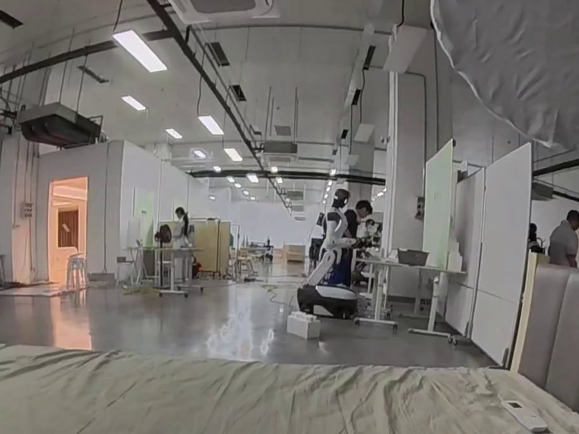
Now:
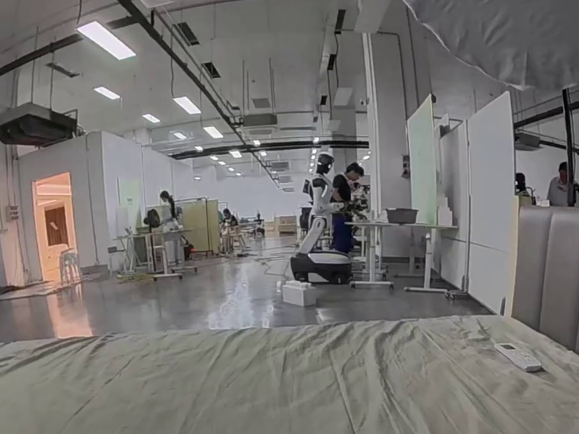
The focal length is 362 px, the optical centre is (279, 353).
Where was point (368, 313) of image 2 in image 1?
[370, 351]
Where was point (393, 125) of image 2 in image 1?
[411, 165]
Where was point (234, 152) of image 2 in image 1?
[251, 176]
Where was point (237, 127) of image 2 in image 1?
[257, 152]
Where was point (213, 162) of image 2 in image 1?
[230, 183]
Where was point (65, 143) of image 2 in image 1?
[87, 148]
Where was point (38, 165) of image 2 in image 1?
[58, 166]
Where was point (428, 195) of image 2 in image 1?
[440, 238]
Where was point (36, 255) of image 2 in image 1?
[44, 255]
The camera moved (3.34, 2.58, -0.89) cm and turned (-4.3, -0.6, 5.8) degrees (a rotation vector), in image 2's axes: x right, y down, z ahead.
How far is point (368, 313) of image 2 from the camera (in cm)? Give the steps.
Match in image 1: (370, 351)
Lens distortion: small
Without the rotation = (370, 351) rotated by (4.3, 0.6, -5.8) degrees = (372, 314)
Parallax in x = 372 - 368 = 4 px, too small to triangulate
Depth: about 298.6 cm
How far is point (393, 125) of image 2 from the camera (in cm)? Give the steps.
Match in image 1: (411, 165)
Lens distortion: too large to triangulate
Depth: about 493.5 cm
